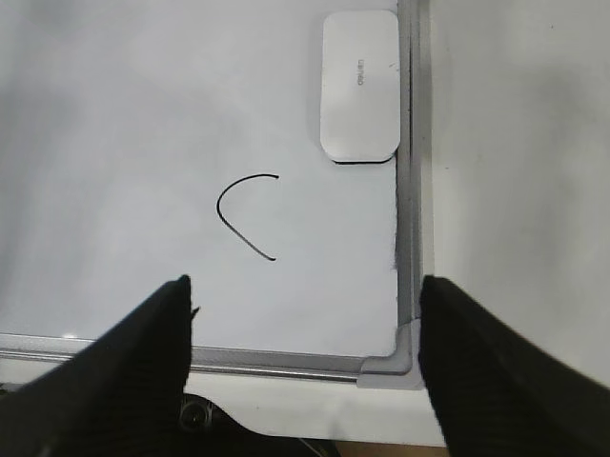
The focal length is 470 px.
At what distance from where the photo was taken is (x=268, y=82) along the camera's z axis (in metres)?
0.412

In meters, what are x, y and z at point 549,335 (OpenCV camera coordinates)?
(0.174, 0.089, 0.338)

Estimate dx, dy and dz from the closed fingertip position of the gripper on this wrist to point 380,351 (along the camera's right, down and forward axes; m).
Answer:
(0.054, 0.075, 0.214)

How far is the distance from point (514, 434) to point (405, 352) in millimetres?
273

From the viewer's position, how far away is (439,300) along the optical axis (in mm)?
103

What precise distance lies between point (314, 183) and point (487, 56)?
185mm

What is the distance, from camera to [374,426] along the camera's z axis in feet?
1.097

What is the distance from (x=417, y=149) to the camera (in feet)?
1.259

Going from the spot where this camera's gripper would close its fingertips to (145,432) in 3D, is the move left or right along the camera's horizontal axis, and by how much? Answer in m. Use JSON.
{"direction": "left", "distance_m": 0.029}

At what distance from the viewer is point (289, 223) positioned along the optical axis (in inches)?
14.67

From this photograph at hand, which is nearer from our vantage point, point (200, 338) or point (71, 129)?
point (200, 338)

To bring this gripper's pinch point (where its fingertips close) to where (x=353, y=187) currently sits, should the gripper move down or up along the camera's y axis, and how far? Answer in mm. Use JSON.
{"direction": "up", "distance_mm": 45}

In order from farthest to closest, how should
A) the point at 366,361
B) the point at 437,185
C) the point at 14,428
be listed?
1. the point at 437,185
2. the point at 366,361
3. the point at 14,428

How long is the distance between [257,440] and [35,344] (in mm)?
186

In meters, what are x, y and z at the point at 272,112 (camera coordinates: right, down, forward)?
(-0.030, -0.085, 0.403)

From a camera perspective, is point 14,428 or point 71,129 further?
point 71,129

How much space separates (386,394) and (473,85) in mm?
258

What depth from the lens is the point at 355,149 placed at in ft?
1.181

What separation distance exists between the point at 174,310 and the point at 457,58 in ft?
1.221

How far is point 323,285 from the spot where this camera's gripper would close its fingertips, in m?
0.236

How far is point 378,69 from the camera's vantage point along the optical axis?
0.375 metres

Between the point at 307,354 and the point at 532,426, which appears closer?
the point at 532,426

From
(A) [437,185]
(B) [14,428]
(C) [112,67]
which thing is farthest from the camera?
(C) [112,67]

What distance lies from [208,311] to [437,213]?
194mm

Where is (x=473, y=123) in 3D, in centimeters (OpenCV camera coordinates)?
(13.6, -7.2, 38.6)

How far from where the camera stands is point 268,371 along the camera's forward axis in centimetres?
33.5

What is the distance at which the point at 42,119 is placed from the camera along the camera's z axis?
1.399 ft
